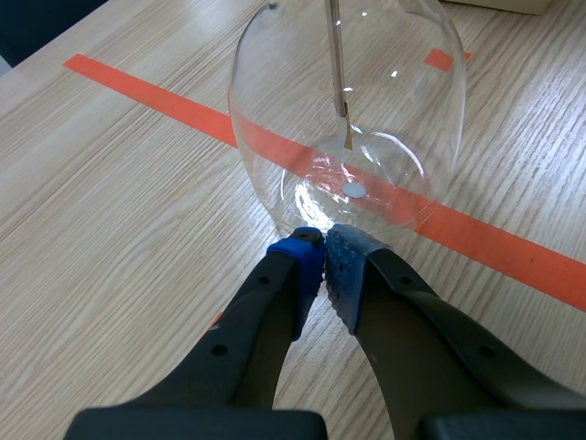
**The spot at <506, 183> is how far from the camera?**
17.2 cm

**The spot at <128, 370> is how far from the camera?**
16.4 cm

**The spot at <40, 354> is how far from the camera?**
17.9 cm

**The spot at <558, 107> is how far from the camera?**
18.8 cm

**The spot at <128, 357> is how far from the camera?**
16.8 cm

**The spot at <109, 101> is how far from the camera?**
29.0 cm

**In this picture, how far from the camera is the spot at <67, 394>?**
16.5 cm

